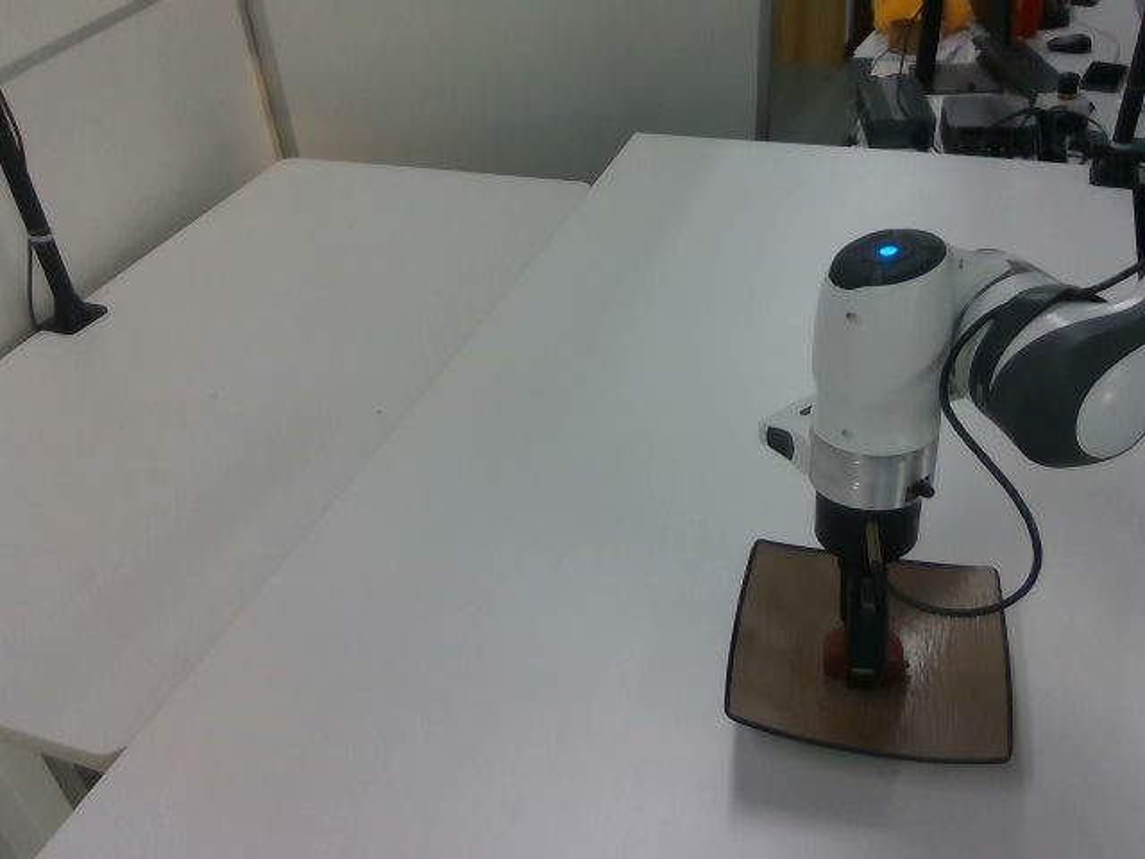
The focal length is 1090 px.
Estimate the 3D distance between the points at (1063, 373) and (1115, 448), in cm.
6.1
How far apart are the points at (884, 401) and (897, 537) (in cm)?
12.3
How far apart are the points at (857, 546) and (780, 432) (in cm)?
9.9
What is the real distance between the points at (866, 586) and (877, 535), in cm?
4.7
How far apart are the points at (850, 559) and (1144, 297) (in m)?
0.262
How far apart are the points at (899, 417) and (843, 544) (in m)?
0.118
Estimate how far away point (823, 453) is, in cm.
75.1
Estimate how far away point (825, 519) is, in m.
0.790
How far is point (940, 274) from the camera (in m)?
0.668
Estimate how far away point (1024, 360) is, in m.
0.660
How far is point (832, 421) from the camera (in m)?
0.735
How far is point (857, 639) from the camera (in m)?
0.786
